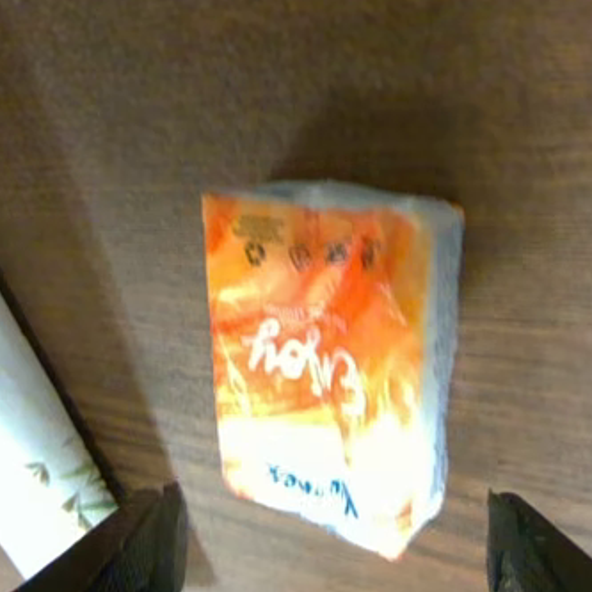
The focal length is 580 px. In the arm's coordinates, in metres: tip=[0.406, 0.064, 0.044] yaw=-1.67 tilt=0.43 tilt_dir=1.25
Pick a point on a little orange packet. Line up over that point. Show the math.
Little orange packet: at (328, 358)
Going straight down, the gripper lands at: (364, 459)
Gap right in the image ≈ -0.009 m
Gap up in the image ≈ 0.019 m
Image right, in the arm's axes = (cos(yaw), sin(yaw)) = (cos(-1.67), sin(-1.67)) = (-0.099, -0.995)
Image up, in the arm's axes = (-sin(yaw), cos(yaw)) = (0.995, -0.099)
Move = gap right × image right + gap up × image up = -0.009 × (-0.099, -0.995) + 0.019 × (0.995, -0.099) = (0.020, 0.007) m
Goal = tip + move = (0.406, 0.064) + (0.020, 0.007) = (0.426, 0.071) m
Length of the move = √(0.020² + 0.007²) = 0.021 m
Lined up before moving (within 0.02 m)? 0.021 ≥ 0.02, so no
